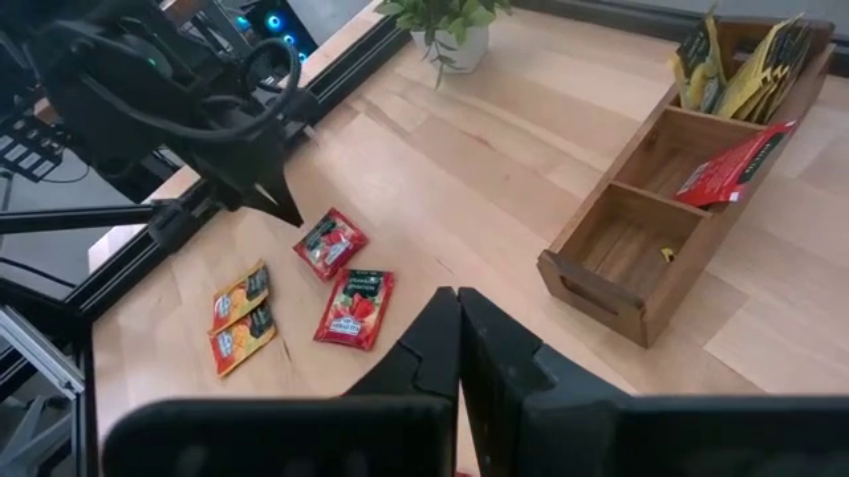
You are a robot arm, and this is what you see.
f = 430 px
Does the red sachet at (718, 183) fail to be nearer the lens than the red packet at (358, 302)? no
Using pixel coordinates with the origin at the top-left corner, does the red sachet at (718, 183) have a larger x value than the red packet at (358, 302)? yes
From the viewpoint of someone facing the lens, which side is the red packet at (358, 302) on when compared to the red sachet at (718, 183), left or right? right
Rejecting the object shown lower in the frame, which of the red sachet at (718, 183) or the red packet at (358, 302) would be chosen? the red sachet
